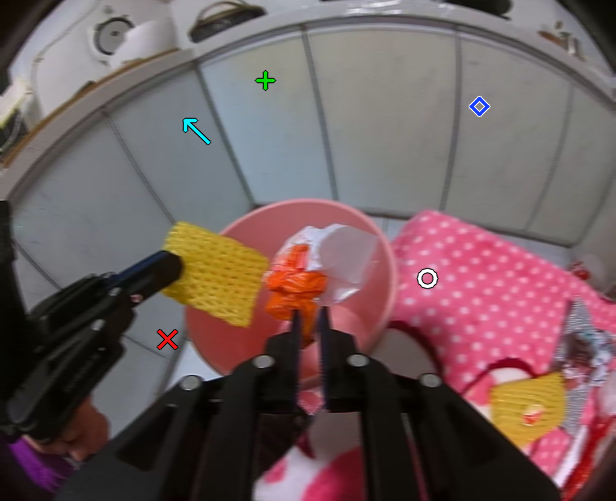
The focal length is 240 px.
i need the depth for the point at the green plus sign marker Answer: 22.0 inches
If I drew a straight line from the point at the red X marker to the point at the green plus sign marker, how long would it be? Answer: 33.8 inches
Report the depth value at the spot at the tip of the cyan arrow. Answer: 22.8 inches
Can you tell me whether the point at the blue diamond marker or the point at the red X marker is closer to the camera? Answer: the point at the blue diamond marker
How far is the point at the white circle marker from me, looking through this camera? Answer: 7.6 inches
